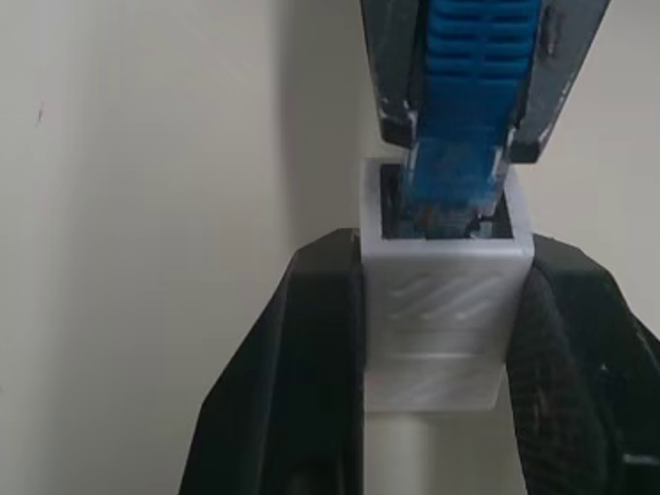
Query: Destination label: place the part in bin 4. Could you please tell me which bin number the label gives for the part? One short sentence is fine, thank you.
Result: The part should go in bin 4.
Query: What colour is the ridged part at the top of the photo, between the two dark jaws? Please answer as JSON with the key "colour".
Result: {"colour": "blue"}
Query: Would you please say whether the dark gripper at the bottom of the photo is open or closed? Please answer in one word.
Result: Closed
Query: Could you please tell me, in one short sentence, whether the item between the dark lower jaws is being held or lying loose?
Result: It is being held between the jaws.
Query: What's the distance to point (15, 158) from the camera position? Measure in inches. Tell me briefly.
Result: That's 5.0 inches.
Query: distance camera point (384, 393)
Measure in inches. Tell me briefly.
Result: The depth is 3.9 inches.
